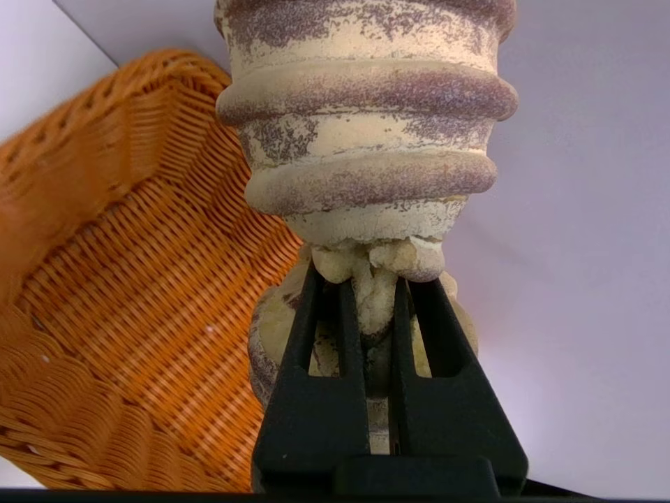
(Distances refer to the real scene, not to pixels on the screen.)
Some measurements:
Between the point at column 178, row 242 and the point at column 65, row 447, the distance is 5.6 in.
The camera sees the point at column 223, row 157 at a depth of 10.9 in.
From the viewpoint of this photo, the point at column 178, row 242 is 11.7 in away.
